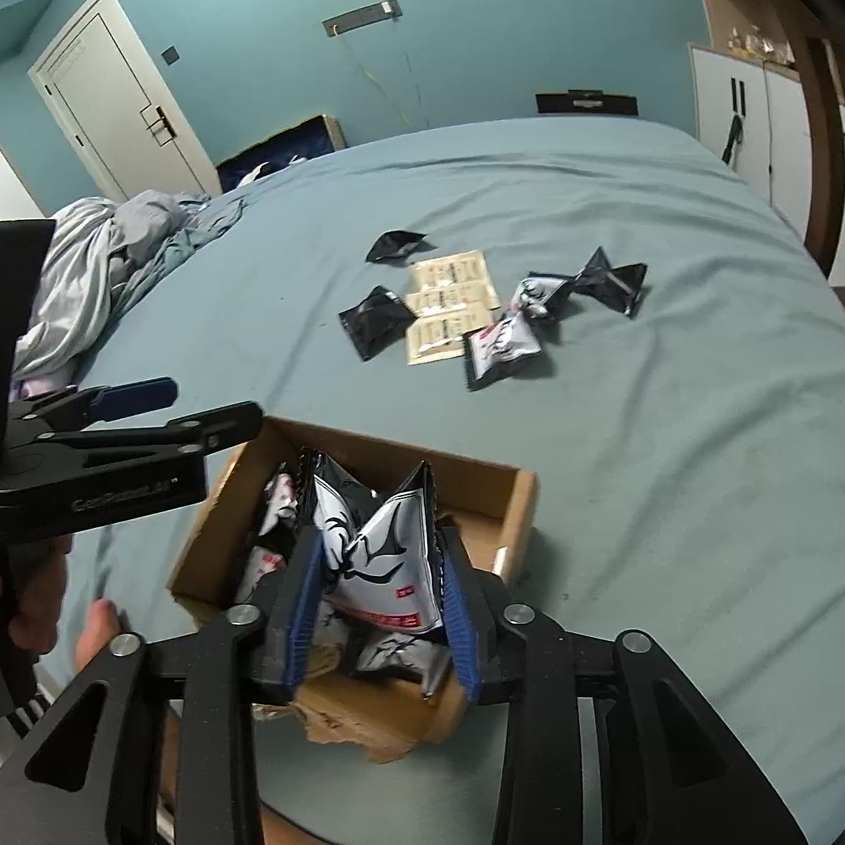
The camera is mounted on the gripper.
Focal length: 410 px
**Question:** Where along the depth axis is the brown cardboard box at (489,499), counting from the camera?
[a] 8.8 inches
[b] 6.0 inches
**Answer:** a

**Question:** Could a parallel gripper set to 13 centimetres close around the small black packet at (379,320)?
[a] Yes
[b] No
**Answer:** a

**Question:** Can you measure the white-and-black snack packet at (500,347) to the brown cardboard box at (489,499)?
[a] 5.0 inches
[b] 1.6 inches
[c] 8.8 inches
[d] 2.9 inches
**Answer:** a

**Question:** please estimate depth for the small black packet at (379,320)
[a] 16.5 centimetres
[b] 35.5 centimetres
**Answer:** b

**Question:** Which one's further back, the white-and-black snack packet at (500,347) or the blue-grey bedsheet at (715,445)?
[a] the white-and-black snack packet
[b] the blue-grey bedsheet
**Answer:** a

